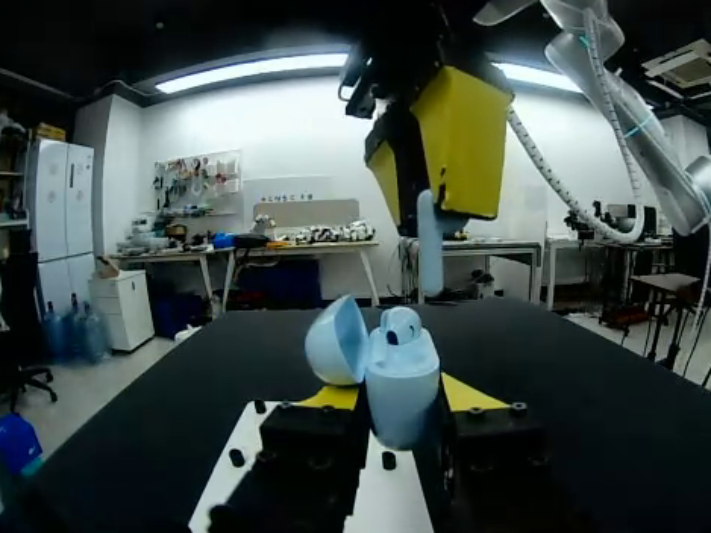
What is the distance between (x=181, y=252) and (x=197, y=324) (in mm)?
646

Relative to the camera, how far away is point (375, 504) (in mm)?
169

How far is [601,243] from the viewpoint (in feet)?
7.342

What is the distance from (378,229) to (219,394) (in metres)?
2.761

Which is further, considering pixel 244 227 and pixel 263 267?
pixel 244 227

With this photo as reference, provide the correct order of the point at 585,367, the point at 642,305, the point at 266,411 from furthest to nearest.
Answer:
the point at 642,305
the point at 585,367
the point at 266,411

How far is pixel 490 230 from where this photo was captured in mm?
2815

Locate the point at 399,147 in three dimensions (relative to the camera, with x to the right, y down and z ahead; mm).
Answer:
(14, -41, 103)

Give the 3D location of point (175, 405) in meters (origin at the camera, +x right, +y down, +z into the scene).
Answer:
(-0.213, 0.157, 0.301)

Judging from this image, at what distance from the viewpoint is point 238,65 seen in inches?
95.10

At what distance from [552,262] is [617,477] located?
290.7 centimetres

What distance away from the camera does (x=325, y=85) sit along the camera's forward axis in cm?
291.7

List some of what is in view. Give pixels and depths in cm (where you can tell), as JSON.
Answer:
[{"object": "pale blue earbud", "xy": [429, 244], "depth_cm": 8.7}, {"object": "lid", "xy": [337, 341]}]

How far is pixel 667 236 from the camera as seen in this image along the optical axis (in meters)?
2.170

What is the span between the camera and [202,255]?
2505 mm

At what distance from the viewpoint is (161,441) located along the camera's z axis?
0.764 feet

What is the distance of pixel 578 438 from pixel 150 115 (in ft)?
14.370

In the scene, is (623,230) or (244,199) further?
(244,199)
